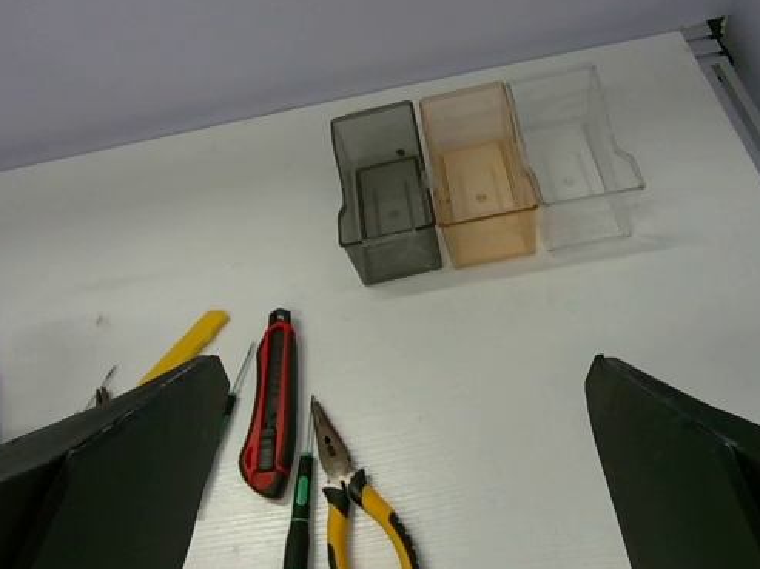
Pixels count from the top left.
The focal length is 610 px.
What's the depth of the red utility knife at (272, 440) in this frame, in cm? 45.0 centimetres
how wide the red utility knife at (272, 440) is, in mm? 33 millimetres
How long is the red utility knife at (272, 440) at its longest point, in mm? 148 millimetres
